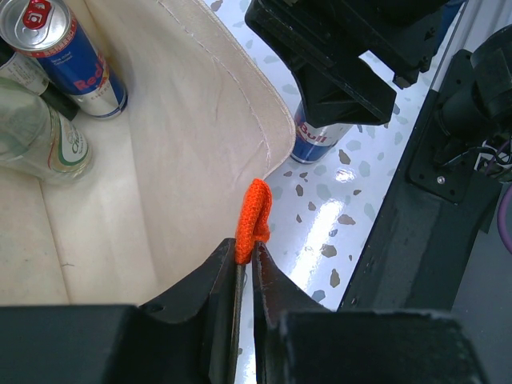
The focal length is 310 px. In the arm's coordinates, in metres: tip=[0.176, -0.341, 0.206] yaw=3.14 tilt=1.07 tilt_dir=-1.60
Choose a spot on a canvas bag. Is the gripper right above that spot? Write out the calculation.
Canvas bag: pixel (205, 126)
Where the gripper would land: (241, 258)
Error right in the picture ≈ -0.028 m
Error up in the picture ≈ 0.091 m
Picture right, in the arm's axes = (cos(yaw), sin(yaw)) = (cos(3.14), sin(3.14)) = (-1.000, 0.002)
Picture up, in the arm's axes = (-sin(yaw), cos(yaw)) = (-0.002, -1.000)
Move = error right × picture right + error up × picture up = -0.028 × (-1.000, 0.002) + 0.091 × (-0.002, -1.000) = (0.028, -0.091) m
Target = tip + move = (0.176, -0.341) + (0.028, -0.091) = (0.204, -0.432) m
Length of the move = √(0.028² + (-0.091)²) = 0.095 m
Lined up (within 0.02 m)? 0.095 ≥ 0.02, so no
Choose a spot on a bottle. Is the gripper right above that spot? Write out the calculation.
Bottle: pixel (42, 146)
Where the gripper would land: (241, 258)
Error right in the picture ≈ -0.166 m
Error up in the picture ≈ 0.088 m
Picture right, in the arm's axes = (cos(yaw), sin(yaw)) = (cos(3.14), sin(3.14)) = (-1.000, 0.002)
Picture up, in the arm's axes = (-sin(yaw), cos(yaw)) = (-0.002, -1.000)
Move = error right × picture right + error up × picture up = -0.166 × (-1.000, 0.002) + 0.088 × (-0.002, -1.000) = (0.166, -0.088) m
Target = tip + move = (0.176, -0.341) + (0.166, -0.088) = (0.342, -0.429) m
Length of the move = √(0.166² + (-0.088)²) = 0.188 m
Lined up (within 0.02 m)? 0.188 ≥ 0.02, so no
